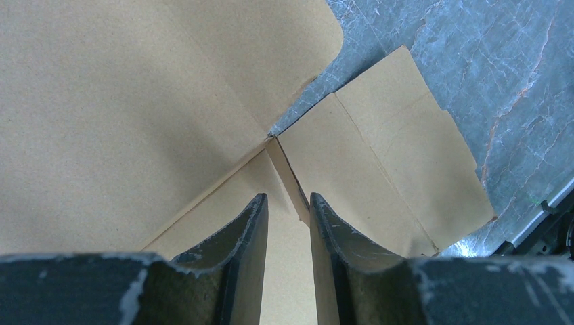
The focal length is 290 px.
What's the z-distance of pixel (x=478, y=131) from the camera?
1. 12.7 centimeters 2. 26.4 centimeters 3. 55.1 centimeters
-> 2. 26.4 centimeters
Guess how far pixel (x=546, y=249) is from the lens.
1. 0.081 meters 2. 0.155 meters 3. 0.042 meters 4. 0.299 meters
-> 4. 0.299 meters
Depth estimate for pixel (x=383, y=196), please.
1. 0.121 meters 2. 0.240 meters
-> 2. 0.240 meters
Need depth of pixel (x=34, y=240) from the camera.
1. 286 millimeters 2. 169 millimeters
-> 2. 169 millimeters
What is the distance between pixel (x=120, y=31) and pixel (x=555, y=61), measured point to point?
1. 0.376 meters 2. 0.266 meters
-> 1. 0.376 meters
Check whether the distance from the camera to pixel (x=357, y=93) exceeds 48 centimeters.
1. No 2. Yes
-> 1. No
